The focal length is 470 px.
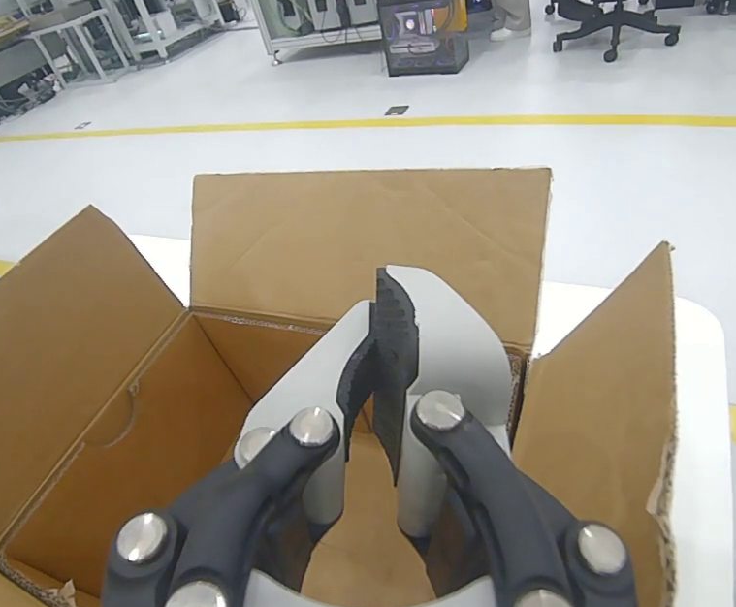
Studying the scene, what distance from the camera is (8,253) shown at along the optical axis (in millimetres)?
2373

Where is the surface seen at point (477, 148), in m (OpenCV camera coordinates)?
(0.464, -0.674, 2.027)

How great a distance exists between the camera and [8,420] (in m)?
0.32

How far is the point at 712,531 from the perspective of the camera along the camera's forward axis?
1.099ft

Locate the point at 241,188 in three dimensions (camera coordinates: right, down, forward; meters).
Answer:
(-0.113, -0.098, 0.406)

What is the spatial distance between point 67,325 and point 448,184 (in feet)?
0.98

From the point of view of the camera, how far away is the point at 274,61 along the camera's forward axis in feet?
12.21

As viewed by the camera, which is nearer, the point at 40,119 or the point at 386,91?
the point at 386,91

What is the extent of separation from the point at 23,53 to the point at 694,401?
624.1 cm

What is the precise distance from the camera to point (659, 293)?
0.613 feet

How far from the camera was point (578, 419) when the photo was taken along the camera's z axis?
0.661ft

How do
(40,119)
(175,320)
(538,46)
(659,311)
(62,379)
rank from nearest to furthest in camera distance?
(659,311) < (62,379) < (175,320) < (538,46) < (40,119)

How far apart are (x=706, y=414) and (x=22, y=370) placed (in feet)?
1.82

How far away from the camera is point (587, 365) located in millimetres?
217

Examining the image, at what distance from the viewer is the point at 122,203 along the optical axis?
8.178 feet

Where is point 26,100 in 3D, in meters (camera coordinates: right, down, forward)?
(-3.501, -2.064, 4.658)

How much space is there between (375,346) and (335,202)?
0.855 ft

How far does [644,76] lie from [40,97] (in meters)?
5.44

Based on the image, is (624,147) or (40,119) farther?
(40,119)

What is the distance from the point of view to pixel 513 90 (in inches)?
93.13

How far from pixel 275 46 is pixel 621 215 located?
3.08m

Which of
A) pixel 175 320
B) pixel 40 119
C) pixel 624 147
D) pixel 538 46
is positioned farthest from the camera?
pixel 40 119
